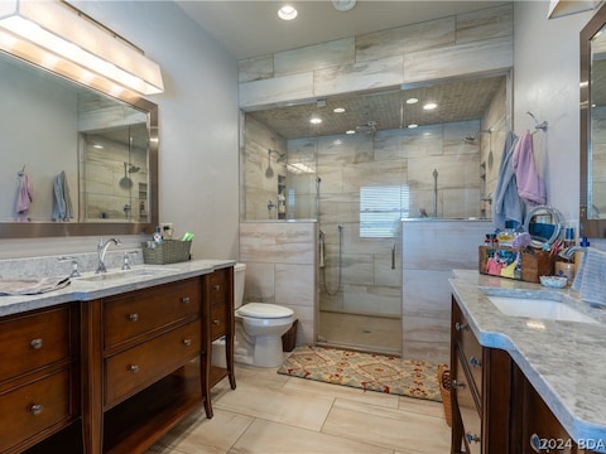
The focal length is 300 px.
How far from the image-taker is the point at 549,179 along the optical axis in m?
1.70

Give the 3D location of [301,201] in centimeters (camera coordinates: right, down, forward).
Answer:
(-3, -33, 389)

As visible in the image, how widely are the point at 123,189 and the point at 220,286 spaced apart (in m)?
0.88

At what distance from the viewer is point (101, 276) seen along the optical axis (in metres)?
1.57

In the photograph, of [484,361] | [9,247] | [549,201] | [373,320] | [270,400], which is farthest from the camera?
[373,320]

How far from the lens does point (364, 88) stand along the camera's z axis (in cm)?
277

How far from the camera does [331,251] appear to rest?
12.9ft

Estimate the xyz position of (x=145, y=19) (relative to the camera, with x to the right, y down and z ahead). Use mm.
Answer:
(-1072, -1414, 2041)

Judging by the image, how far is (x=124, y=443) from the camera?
4.57 feet

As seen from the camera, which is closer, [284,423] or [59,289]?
[59,289]

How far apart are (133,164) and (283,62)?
1.85 metres

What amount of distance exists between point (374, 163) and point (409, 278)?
164cm

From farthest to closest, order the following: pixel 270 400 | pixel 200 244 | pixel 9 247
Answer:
pixel 200 244, pixel 270 400, pixel 9 247

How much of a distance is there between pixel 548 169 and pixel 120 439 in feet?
8.55

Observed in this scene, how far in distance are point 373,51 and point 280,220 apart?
177 cm

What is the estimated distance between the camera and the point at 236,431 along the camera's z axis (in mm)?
1702

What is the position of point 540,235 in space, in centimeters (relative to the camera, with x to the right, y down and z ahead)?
(134, 5, 174)

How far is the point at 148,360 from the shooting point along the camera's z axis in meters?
1.42

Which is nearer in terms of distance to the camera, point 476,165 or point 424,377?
point 424,377

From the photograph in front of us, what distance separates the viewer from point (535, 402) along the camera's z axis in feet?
2.26

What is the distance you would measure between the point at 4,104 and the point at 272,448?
2.09 meters

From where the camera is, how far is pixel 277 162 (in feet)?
12.5

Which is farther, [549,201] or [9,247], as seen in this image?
[549,201]
